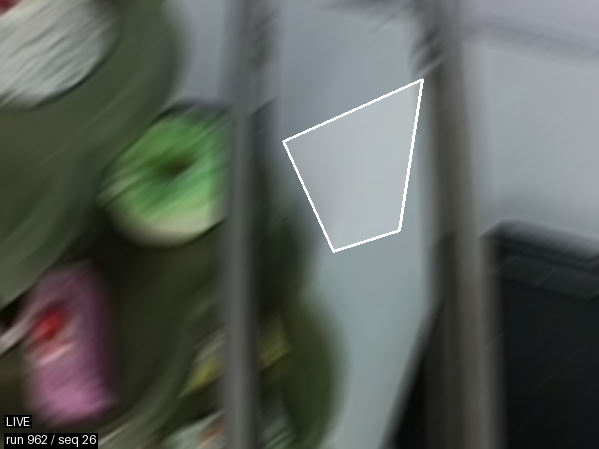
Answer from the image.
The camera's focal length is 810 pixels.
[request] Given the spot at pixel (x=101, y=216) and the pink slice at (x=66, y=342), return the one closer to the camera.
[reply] the pink slice at (x=66, y=342)
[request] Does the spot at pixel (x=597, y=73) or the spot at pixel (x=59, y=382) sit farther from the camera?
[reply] the spot at pixel (x=597, y=73)
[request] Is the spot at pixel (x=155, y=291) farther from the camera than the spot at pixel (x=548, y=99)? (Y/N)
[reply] N
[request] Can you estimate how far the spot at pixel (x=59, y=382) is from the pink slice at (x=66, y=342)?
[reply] 1.8 cm
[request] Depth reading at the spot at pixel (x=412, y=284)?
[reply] 53.1 cm
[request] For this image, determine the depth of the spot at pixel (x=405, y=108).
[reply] 60.5 cm
